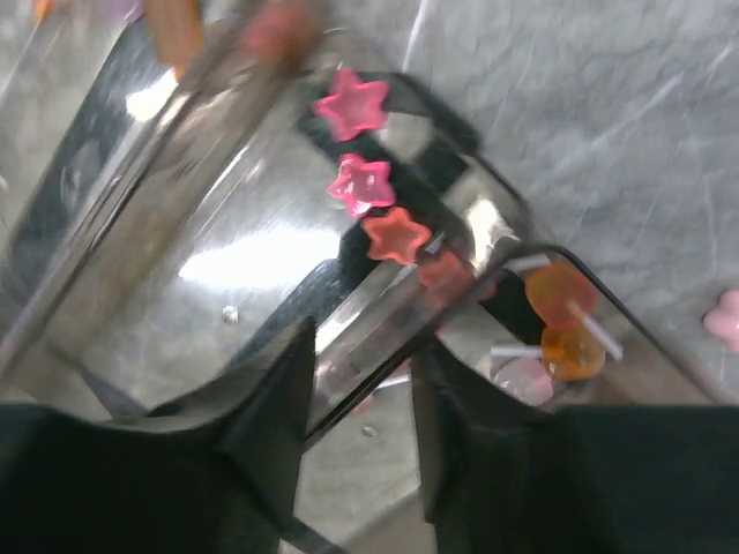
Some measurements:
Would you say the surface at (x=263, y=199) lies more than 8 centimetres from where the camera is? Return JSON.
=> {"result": true}
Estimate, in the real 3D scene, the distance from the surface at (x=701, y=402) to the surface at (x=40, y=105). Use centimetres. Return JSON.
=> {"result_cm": 27.7}
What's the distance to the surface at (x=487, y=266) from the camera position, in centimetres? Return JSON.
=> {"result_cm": 15.9}
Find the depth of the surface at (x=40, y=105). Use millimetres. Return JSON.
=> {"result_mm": 165}
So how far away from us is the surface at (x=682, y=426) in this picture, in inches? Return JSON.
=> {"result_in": 1.3}
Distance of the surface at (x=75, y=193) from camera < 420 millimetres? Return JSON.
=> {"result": true}
